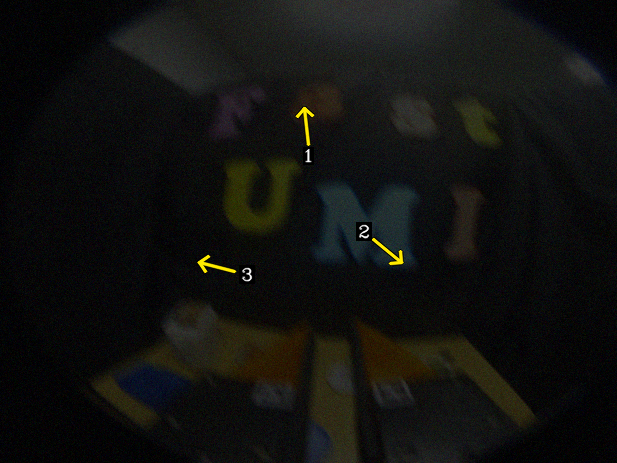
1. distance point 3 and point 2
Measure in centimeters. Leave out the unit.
80.0
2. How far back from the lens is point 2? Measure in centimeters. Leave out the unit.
69.6
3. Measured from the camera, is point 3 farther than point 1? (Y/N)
Y
